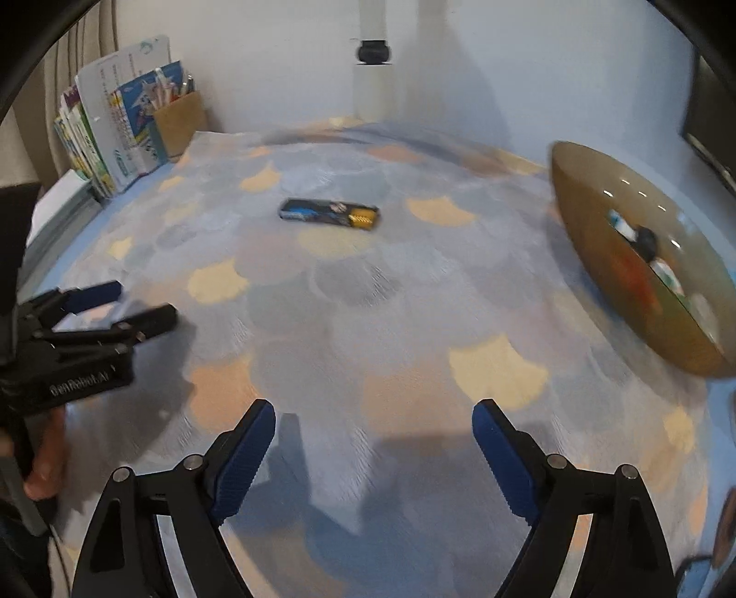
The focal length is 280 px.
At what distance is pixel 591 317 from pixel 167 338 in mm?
288

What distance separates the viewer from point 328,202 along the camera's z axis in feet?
0.68

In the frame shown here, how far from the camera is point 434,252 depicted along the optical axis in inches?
7.40

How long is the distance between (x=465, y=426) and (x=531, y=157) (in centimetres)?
35.4

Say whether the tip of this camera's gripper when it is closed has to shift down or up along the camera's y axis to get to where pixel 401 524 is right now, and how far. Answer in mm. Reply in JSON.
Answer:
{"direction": "down", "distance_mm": 47}

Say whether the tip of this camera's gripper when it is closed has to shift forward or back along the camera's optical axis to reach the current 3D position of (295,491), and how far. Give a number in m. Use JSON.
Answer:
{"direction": "back", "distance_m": 0.023}

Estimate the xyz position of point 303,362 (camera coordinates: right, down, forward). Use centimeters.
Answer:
(-3.5, 1.9, 14.3)

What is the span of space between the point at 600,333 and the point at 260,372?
0.703 ft

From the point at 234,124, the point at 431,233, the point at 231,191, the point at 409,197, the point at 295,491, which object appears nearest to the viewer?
the point at 295,491

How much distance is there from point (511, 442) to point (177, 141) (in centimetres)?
59.0

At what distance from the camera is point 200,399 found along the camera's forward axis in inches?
5.12

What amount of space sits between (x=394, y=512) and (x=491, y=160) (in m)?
0.32

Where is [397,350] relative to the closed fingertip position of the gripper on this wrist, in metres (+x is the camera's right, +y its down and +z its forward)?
(0.012, -0.023, 0.017)

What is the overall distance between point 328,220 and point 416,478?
0.598ft

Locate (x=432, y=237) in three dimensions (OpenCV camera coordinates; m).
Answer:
(0.045, -0.064, 0.198)

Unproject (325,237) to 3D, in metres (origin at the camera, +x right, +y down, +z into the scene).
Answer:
(-0.033, -0.064, 0.199)

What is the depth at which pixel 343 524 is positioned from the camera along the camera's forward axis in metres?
0.10

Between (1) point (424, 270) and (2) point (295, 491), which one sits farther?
(1) point (424, 270)

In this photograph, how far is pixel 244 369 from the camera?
14.1cm

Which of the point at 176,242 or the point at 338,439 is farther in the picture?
the point at 176,242

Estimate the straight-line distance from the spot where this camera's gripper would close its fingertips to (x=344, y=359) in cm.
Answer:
2.8

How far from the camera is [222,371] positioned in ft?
0.46

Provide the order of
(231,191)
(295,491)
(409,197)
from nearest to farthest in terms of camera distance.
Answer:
1. (295,491)
2. (409,197)
3. (231,191)

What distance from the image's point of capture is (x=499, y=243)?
0.637 feet

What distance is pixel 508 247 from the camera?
19.2cm

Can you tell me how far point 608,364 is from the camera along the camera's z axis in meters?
0.13

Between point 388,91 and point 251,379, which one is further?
point 388,91
